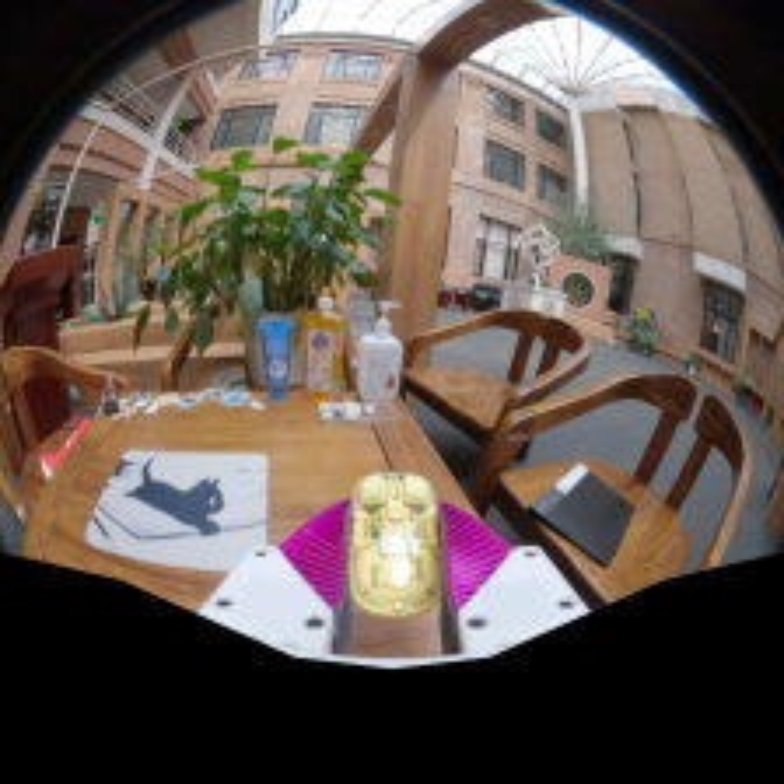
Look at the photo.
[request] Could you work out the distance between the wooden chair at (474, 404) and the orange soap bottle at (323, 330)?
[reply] roughly 70.1 centimetres
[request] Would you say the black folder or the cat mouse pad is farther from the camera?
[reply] the black folder
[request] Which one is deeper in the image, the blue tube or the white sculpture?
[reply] the white sculpture
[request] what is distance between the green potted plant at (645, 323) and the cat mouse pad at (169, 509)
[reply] roughly 804.9 centimetres
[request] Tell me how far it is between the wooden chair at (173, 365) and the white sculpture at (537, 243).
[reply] roughly 635.7 centimetres
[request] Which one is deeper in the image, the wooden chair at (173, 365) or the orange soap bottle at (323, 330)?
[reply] the wooden chair
